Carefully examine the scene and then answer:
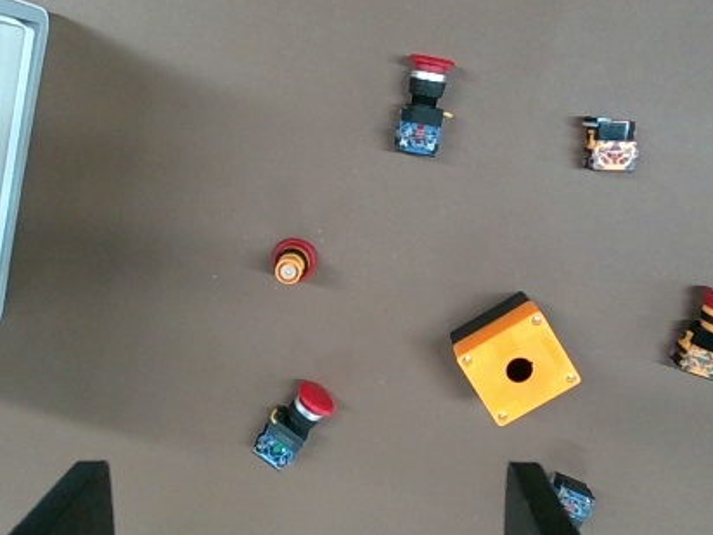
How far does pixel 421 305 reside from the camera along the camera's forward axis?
1.962ft

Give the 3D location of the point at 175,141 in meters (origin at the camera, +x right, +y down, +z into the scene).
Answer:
(-0.154, -0.108, 0.572)

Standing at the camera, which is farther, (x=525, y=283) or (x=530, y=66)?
(x=525, y=283)

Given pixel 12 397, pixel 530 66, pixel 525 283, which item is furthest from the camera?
pixel 12 397

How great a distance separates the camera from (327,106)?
1.842 feet

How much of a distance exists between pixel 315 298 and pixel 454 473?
0.21 m

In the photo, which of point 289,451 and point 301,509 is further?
point 301,509

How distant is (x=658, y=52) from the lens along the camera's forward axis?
0.54m

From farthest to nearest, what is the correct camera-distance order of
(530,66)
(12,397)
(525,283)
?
1. (12,397)
2. (525,283)
3. (530,66)

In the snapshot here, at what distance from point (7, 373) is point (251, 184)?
292mm

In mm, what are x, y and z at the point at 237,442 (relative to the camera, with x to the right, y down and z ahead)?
(-111, 164, 634)

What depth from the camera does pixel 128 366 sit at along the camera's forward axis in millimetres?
620

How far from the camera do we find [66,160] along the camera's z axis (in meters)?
0.58

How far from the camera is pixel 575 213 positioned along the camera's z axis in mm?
575

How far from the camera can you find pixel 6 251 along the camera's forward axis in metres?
0.59

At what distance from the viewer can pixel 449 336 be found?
1.980ft

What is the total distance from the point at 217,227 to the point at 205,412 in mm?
176

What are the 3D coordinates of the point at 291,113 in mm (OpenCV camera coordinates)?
(-54, -130, 563)

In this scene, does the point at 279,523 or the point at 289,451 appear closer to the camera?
the point at 289,451

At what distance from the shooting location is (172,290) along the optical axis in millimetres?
602

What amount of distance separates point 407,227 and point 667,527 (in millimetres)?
386

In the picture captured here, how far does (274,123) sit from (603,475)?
44.3cm

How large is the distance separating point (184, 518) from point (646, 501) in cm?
44.4
